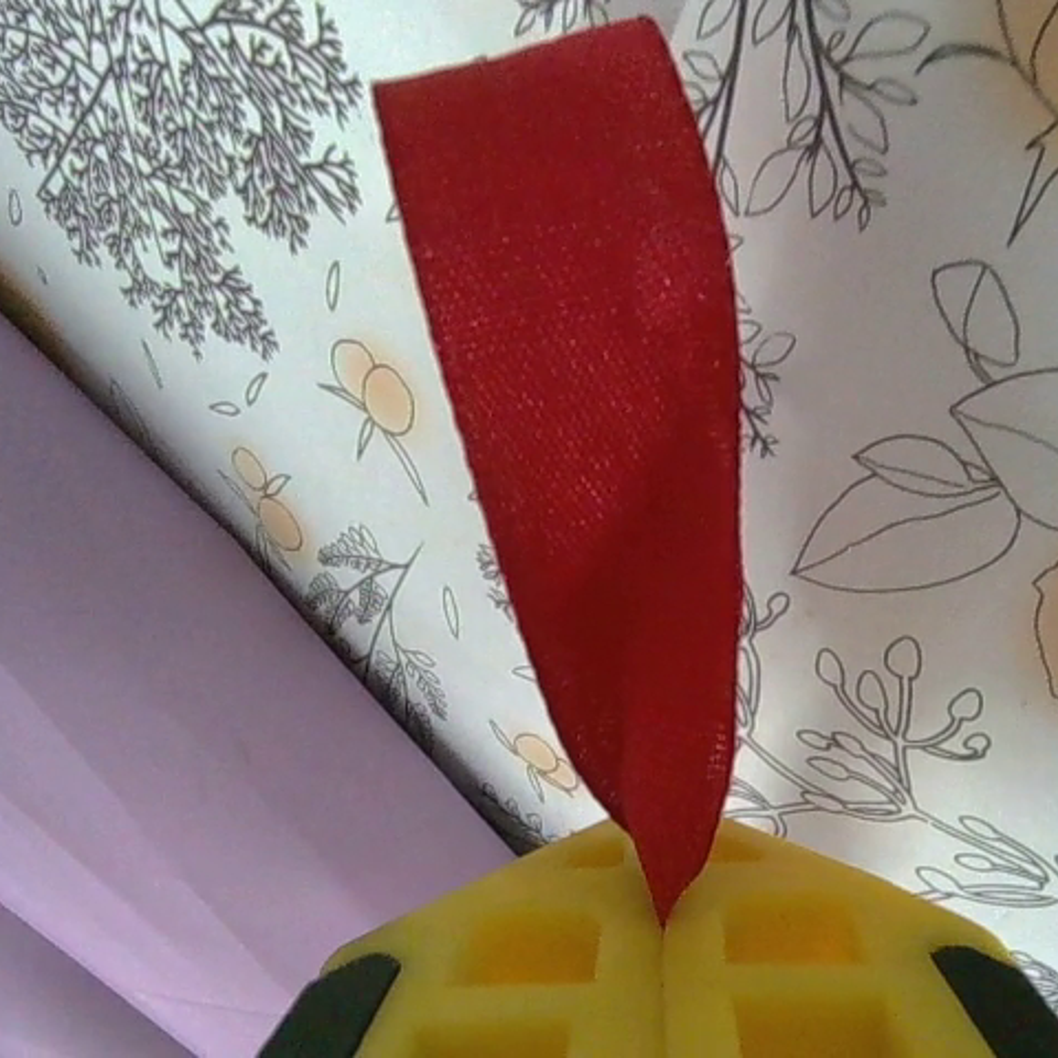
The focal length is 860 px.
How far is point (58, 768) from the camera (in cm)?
12.4
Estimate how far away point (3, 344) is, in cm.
14.5
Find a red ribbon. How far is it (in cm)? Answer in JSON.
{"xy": [549, 166], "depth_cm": 5.5}
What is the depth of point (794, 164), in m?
0.073
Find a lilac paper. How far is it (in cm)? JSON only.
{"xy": [177, 787], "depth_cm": 13.0}
